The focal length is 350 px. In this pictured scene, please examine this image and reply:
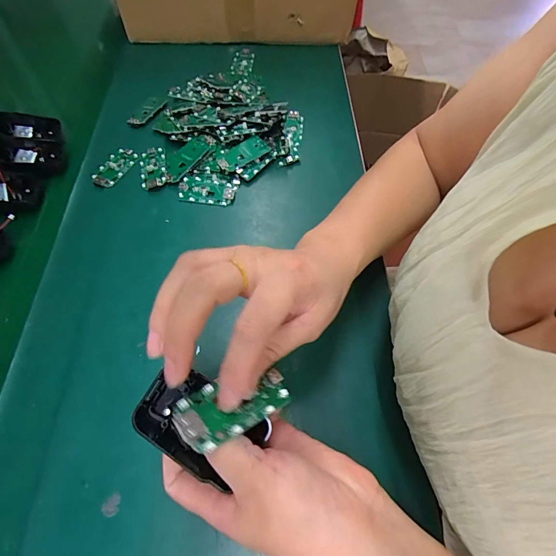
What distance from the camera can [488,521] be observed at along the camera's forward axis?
162mm

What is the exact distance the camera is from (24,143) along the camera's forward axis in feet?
1.386

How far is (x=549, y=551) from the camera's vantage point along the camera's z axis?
14.0 cm

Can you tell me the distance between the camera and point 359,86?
0.853 meters

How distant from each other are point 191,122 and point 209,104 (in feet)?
0.128

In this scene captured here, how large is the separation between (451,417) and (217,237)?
28.3 centimetres

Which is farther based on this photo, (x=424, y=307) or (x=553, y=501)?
(x=424, y=307)

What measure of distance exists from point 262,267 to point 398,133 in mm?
936

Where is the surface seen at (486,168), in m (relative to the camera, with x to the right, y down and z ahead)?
(0.127, -0.067, 0.214)

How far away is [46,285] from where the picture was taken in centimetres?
34.0

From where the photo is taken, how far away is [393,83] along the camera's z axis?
876 millimetres

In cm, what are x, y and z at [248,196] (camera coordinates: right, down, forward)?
(-3.4, -9.5, 40.8)

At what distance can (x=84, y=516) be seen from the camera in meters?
0.254

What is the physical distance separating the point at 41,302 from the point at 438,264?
343mm

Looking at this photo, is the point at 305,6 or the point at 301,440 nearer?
the point at 301,440

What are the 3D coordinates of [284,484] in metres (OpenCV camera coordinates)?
(0.003, 0.094, 0.160)

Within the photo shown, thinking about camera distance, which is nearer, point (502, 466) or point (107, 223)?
point (502, 466)

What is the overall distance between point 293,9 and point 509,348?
0.580m

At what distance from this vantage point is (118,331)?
325mm

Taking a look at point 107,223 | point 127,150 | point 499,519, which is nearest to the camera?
point 499,519

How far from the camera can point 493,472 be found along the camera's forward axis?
156mm

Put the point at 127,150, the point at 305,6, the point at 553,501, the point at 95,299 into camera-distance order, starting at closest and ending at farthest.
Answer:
1. the point at 553,501
2. the point at 95,299
3. the point at 127,150
4. the point at 305,6

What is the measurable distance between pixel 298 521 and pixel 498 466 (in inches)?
3.57
